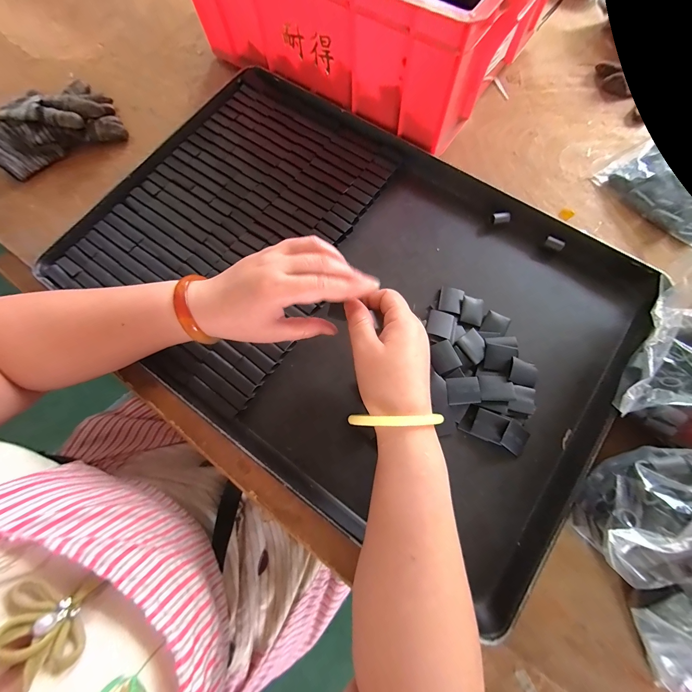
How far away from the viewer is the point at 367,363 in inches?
8.77

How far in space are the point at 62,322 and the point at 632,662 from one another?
54.9 cm

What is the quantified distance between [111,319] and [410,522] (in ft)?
0.91

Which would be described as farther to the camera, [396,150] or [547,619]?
[396,150]

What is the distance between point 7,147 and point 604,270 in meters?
0.74

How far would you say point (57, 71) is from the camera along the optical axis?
0.48 metres

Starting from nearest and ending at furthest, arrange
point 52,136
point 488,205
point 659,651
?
point 659,651
point 488,205
point 52,136

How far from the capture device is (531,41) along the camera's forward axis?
1.506ft

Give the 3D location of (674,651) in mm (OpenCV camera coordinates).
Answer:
(201, 187, 187)

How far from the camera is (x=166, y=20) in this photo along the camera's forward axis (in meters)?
0.50

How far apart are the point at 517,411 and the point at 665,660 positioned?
0.17 meters

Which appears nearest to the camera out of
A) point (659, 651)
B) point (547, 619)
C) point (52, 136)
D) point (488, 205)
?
point (659, 651)

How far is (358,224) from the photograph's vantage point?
1.220 ft

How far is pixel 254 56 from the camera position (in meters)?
0.44

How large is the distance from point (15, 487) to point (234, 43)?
584mm

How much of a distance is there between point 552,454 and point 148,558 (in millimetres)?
349

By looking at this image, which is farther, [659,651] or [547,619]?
[547,619]

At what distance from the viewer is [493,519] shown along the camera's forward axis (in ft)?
0.93

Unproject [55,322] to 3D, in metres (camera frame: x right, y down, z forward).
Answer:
(-0.242, -0.019, 0.254)

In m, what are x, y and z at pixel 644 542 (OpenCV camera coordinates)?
(0.198, 0.130, 0.202)

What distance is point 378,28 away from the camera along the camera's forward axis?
12.06 inches

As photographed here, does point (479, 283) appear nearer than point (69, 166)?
Yes

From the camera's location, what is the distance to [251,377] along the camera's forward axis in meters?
0.32
